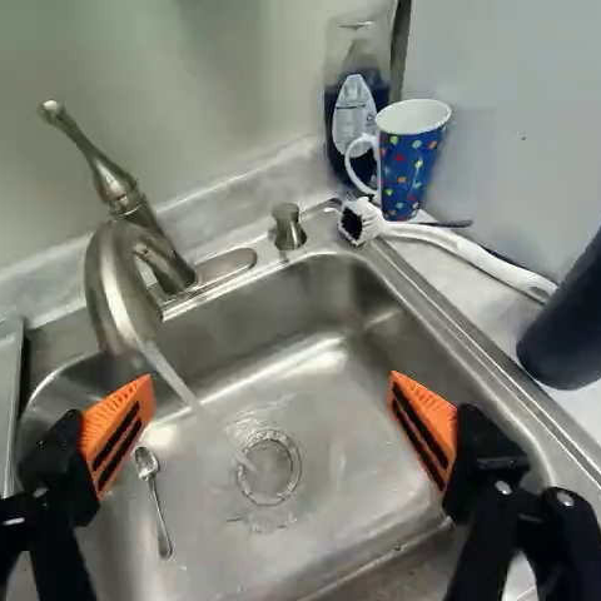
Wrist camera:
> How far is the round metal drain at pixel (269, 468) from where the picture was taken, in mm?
507 mm
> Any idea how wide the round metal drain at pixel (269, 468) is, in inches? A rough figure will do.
4 in
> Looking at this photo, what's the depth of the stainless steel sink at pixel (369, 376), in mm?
537 mm
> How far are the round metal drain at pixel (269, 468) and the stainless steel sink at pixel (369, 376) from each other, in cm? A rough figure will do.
24 cm
